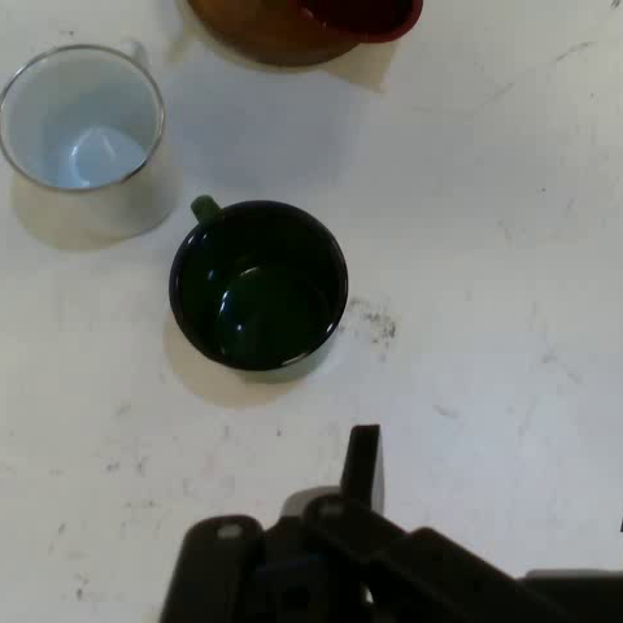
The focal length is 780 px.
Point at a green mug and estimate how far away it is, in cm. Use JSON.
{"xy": [261, 286], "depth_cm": 48.9}
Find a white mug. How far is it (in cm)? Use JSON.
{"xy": [82, 129], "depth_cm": 49.7}
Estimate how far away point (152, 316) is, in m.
0.483
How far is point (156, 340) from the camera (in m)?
0.480
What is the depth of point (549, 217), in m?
0.520
